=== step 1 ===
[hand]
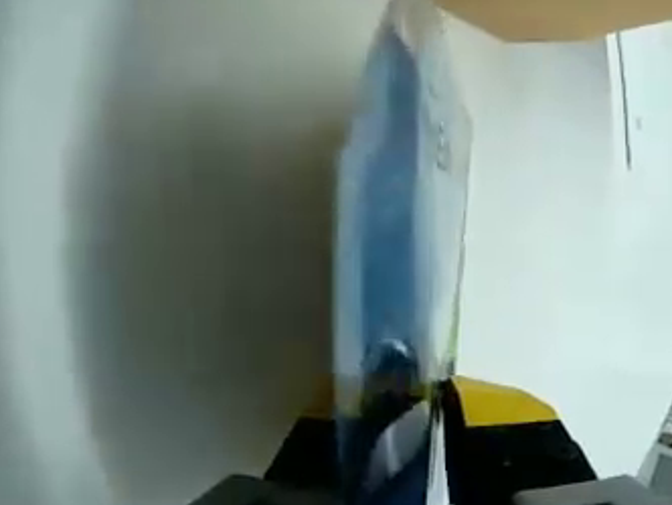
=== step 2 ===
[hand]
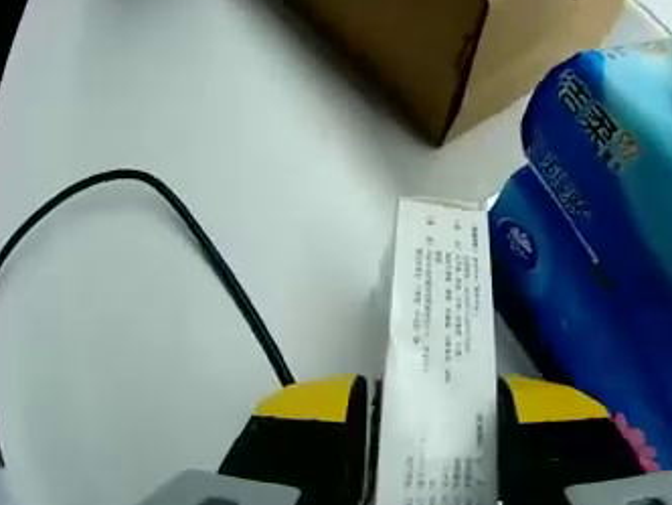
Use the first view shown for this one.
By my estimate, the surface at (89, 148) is 7.5 centimetres from the camera.
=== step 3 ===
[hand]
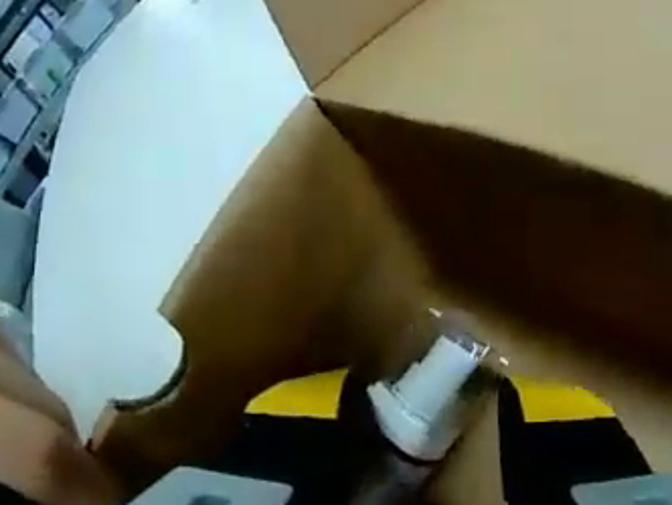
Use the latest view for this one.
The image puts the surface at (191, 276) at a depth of 9.2 centimetres.
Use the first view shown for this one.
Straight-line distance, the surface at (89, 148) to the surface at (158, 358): 4.7 centimetres.
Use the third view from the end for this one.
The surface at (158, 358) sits 8.9 centimetres from the camera.
